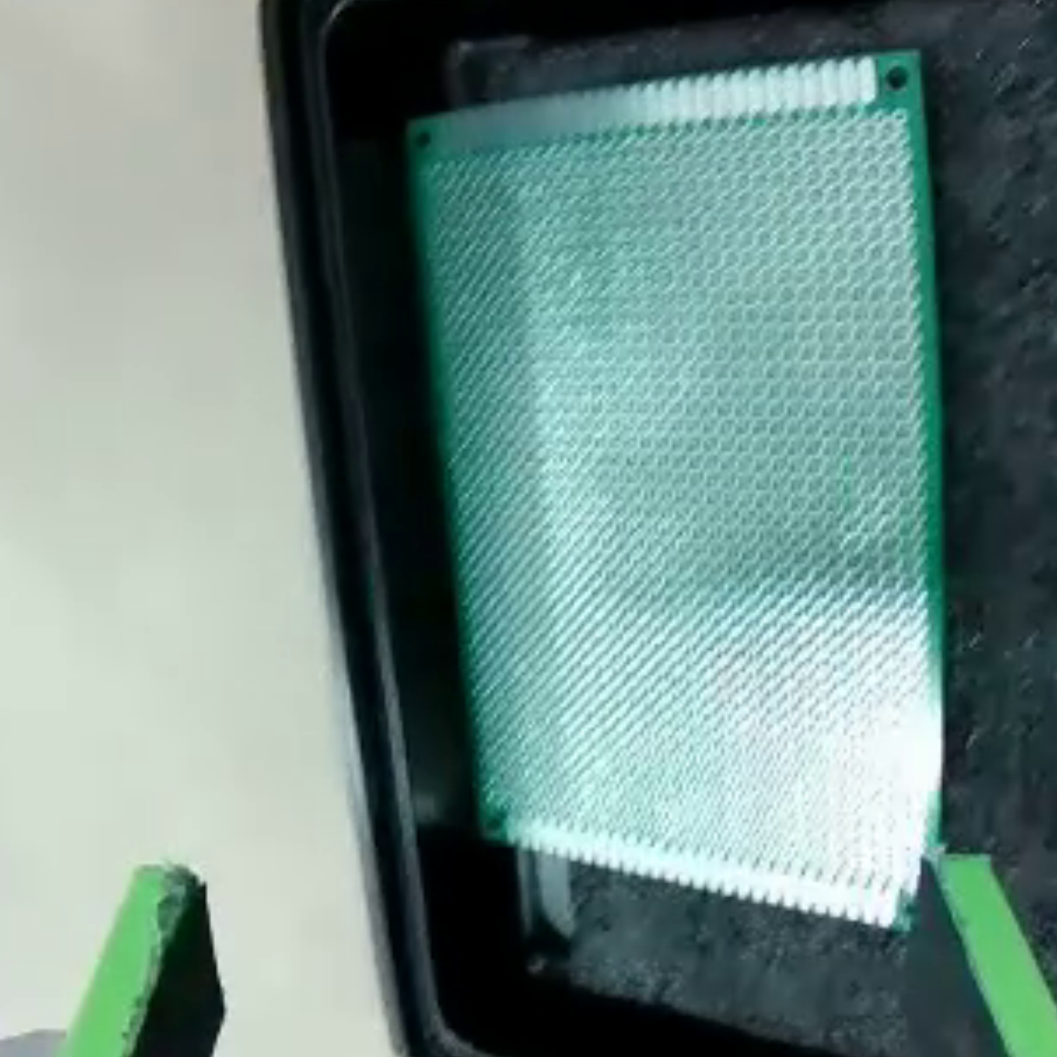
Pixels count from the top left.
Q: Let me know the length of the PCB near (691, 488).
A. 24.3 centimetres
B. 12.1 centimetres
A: B
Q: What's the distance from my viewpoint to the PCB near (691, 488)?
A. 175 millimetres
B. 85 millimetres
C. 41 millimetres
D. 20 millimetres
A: A
